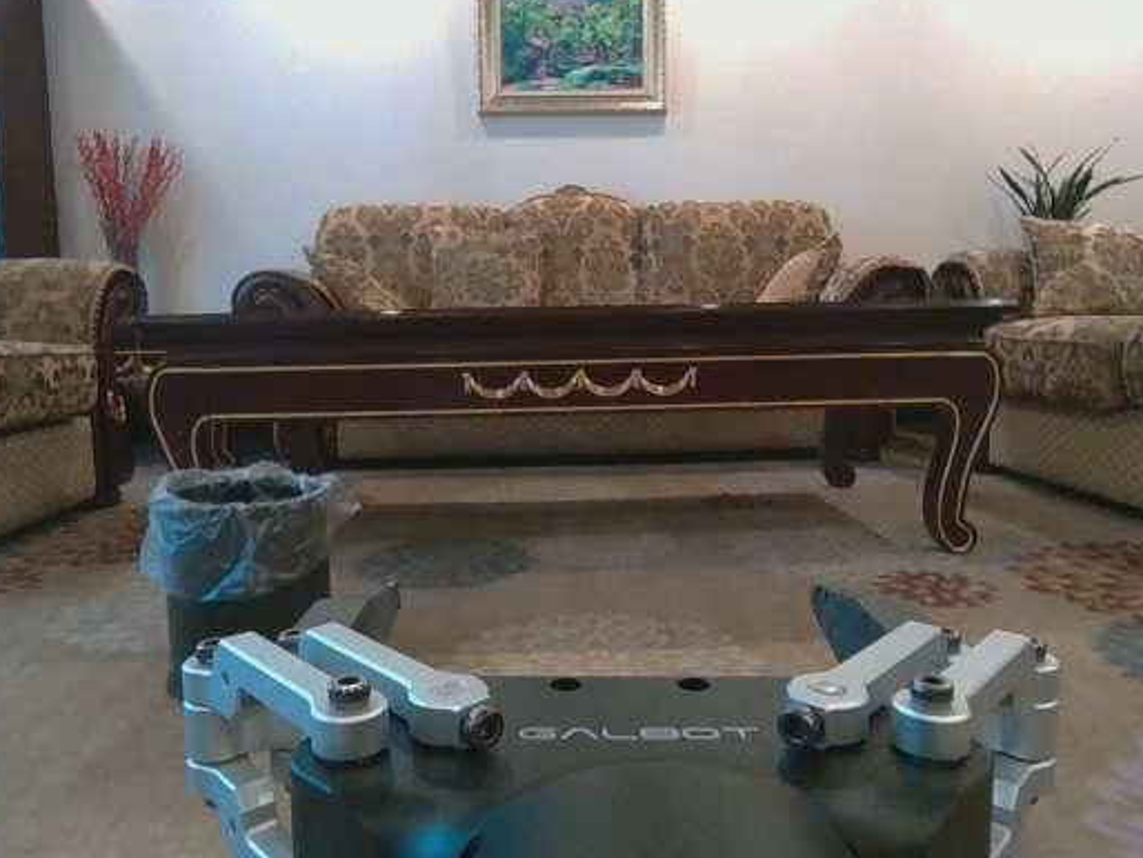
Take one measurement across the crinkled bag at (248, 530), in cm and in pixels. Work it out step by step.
True size ≈ 26.0 cm
Edge pixels: (145, 540), (344, 522)
Size in pixels = √((344 - 145)² + (540 - 522)²) = 200 px
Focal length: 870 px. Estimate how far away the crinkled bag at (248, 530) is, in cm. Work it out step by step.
Depth = focal length × true size / size in pixels = 870 × 26.0 / 200 = 113.1 cm
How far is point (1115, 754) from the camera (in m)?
0.937
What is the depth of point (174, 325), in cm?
151.6
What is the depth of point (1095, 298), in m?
2.335
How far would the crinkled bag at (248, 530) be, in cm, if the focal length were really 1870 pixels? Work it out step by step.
Depth = focal length × true size / size in pixels = 1870 × 26.0 / 200 = 243.1 cm
